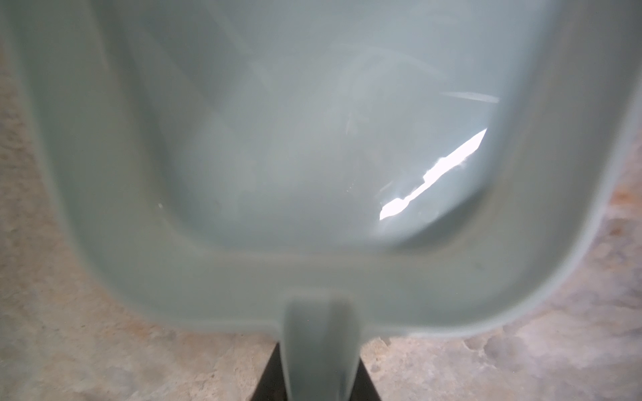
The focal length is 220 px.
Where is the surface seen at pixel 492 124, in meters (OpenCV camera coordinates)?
(0.053, -0.024, 0.066)

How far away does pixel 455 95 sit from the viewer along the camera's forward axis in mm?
63

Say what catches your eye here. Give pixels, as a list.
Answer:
- dustpan [278, 156]

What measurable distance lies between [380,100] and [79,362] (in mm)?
164

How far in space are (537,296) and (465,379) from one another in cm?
5.0

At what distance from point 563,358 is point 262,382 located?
0.129 metres

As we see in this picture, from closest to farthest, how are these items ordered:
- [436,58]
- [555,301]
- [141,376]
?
[436,58]
[555,301]
[141,376]

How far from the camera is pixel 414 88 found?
0.207 ft

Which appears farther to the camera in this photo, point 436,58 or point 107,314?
point 107,314

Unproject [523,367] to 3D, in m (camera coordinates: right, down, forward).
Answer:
(0.095, 0.064, 0.099)

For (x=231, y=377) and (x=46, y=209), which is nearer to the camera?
(x=46, y=209)

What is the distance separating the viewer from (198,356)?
101 mm

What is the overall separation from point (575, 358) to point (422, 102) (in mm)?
126

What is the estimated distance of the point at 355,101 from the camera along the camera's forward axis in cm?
6.5

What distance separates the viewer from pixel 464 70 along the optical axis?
0.200 ft

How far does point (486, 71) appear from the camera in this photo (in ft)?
0.201

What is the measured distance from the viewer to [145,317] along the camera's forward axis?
0.298ft

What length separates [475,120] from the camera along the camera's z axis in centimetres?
6.6
